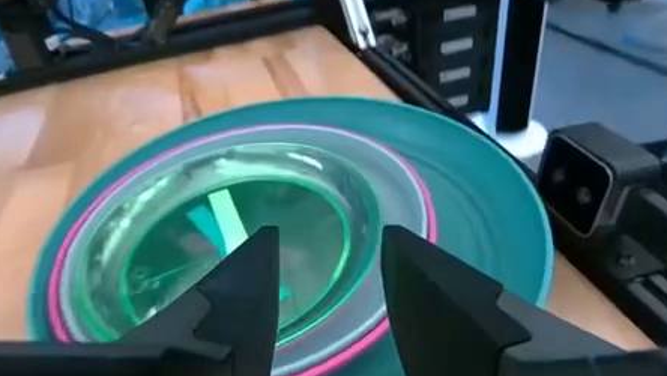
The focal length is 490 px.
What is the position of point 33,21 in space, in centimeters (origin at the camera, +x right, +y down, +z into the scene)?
(-33.9, -18.8, 50.6)

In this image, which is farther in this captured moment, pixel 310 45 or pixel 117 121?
pixel 310 45

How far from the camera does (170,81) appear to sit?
0.504 metres

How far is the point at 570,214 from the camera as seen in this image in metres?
0.263

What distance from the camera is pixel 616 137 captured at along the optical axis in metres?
0.251

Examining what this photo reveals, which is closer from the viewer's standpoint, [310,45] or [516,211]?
[516,211]

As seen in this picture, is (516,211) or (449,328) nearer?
(449,328)

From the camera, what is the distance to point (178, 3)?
533mm

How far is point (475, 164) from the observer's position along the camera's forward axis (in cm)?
28.7

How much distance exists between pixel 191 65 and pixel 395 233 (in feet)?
1.621

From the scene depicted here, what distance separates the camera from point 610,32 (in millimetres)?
2454

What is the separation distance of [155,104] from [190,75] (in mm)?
68

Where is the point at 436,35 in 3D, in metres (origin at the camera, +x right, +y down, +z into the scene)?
(0.132, -0.199, 0.640)

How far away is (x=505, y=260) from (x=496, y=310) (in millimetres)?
177

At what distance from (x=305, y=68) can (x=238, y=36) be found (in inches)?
5.27

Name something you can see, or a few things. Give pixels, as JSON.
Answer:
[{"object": "neon green plate", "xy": [236, 230]}]

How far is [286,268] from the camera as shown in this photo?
9.48 inches

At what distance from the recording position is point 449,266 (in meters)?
0.086
